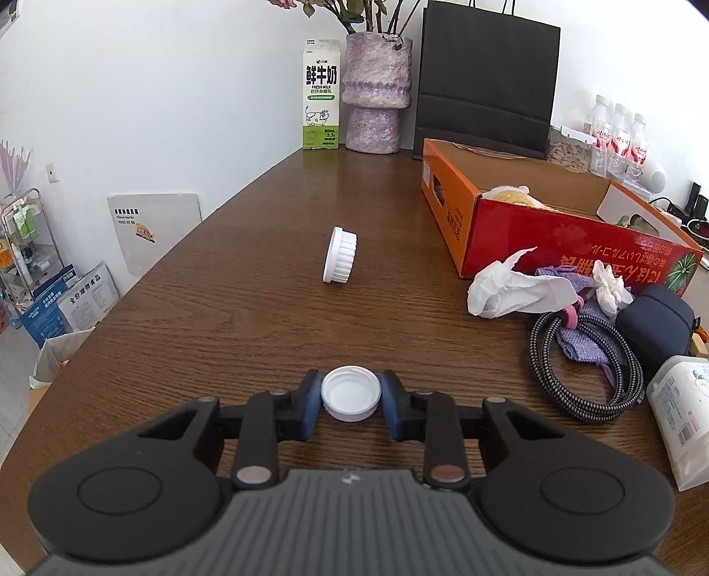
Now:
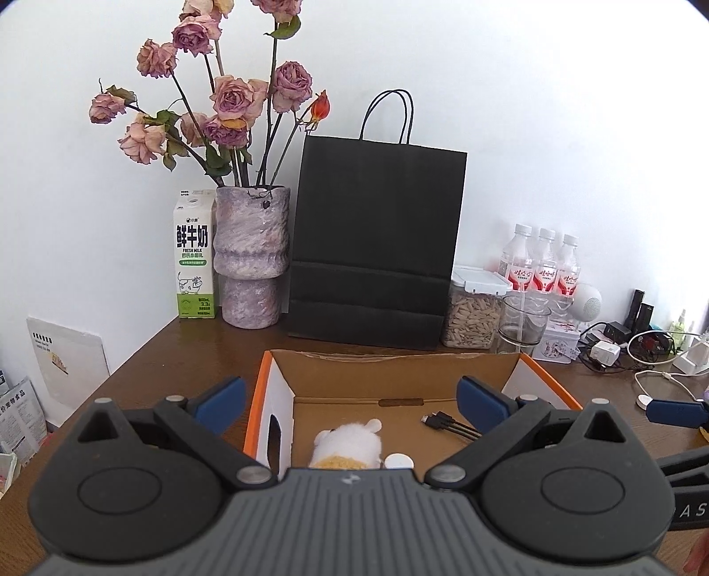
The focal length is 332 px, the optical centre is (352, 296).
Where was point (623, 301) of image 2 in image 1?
[683, 189]
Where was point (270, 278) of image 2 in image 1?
[398, 109]
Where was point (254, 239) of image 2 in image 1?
[387, 73]
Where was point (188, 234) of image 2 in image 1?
[318, 73]
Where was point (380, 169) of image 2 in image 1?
[492, 30]
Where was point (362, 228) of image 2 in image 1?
[479, 73]
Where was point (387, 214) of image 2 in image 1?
[499, 64]
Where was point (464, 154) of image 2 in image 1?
[558, 28]
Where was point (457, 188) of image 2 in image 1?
[554, 52]
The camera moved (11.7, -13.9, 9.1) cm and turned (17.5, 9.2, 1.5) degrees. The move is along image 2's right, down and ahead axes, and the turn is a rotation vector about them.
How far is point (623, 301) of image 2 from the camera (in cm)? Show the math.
Same point in image 1: (683, 189)
Lens distortion: too large to triangulate
Estimated depth ≈ 62.8 cm
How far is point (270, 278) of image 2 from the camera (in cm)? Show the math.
Same point in image 1: (398, 109)
Lens distortion: too large to triangulate
Estimated depth ≈ 55.0 cm
